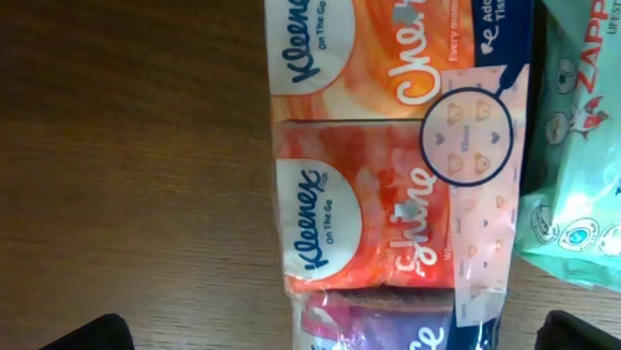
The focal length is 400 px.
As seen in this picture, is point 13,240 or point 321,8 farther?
point 13,240

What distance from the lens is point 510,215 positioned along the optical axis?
112 mm

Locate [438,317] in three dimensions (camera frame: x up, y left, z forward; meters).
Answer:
(-0.041, -0.037, 0.113)

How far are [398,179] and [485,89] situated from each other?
0.03 metres

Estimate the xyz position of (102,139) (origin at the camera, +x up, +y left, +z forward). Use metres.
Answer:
(0.015, 0.089, 0.181)

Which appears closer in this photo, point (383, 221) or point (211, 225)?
point (383, 221)

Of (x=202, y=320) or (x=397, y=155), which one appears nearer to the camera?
(x=397, y=155)

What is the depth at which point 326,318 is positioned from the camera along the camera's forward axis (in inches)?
4.64

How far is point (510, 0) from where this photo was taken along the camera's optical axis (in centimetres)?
10.5

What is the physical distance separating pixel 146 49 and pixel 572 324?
6.87 inches

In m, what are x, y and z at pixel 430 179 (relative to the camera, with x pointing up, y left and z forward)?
(-0.001, -0.034, 0.110)

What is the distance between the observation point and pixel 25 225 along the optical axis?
19.3 cm

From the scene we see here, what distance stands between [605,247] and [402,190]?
79 mm

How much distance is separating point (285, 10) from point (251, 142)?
0.07m

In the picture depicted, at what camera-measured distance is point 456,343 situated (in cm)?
11.3

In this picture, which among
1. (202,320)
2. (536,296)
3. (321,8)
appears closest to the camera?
(321,8)

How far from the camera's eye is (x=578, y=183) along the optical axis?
0.394 feet

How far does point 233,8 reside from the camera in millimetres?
165

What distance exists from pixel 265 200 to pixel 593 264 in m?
0.13

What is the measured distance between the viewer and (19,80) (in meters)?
0.18

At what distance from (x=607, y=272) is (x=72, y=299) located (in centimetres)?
22.9

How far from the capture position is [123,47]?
0.569 ft

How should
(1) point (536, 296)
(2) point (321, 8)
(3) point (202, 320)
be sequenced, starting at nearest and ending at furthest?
(2) point (321, 8) < (1) point (536, 296) < (3) point (202, 320)
